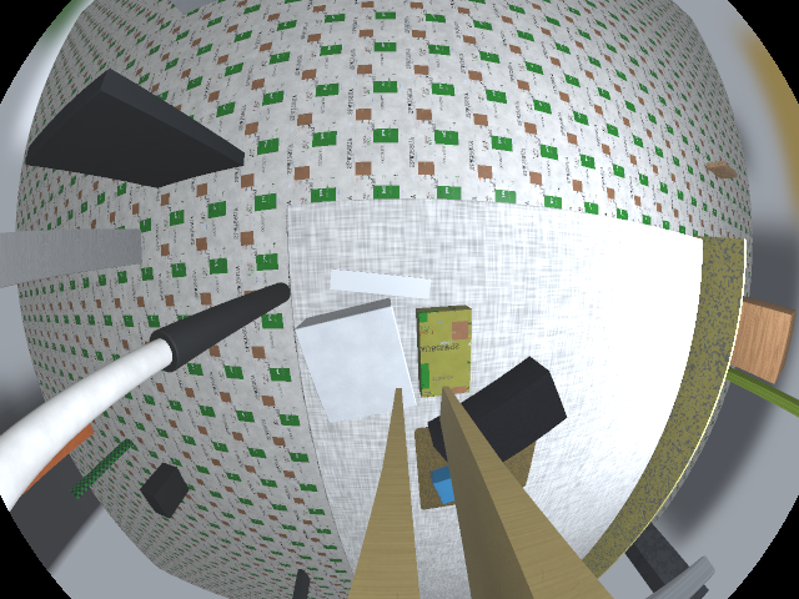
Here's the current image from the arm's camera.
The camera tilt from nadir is 11 deg.
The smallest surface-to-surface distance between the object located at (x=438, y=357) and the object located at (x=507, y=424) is 32 mm.
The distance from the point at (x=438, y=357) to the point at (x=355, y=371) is 128 mm.
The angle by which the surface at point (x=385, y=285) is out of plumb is 90 deg.
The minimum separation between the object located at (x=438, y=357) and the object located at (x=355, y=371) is 11 mm.
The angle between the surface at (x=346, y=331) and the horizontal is 0 deg.
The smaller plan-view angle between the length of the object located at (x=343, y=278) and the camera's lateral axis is 6 deg.
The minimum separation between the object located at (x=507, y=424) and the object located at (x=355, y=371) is 83 mm.
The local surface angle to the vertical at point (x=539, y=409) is 90 deg.
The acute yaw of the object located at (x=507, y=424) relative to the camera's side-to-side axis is 33 deg.
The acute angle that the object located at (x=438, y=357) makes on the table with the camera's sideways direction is 87 deg.
